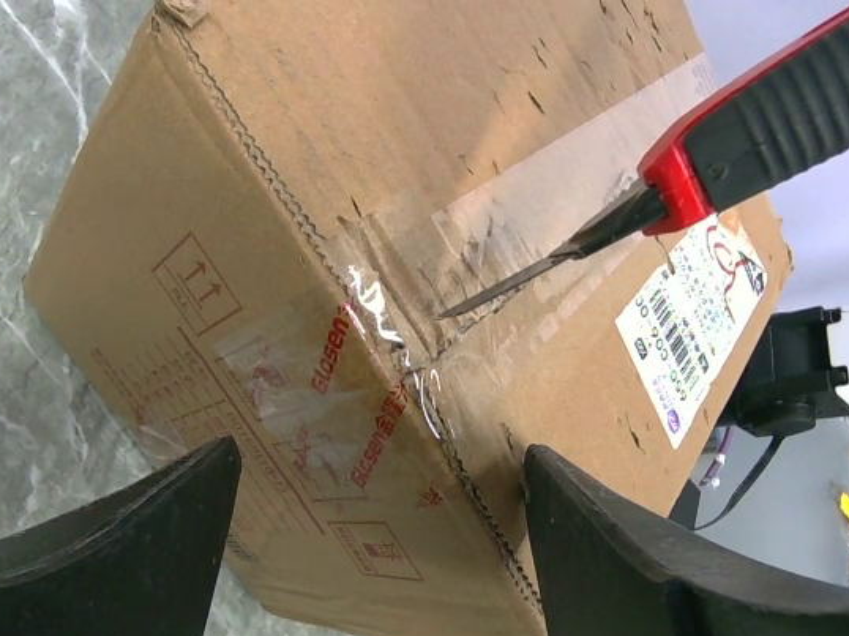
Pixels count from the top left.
Q: From the wrist camera's view, which side of the black-and-red-handled cutter seen at (x=834, y=90) faces toward the gripper: left or right?
A: left
Q: As the camera sees it, are both 'the gripper isn't left of the black-and-red-handled cutter seen at (x=834, y=90)' and 'the black-and-red-handled cutter seen at (x=834, y=90) isn't right of the gripper' true?
A: no
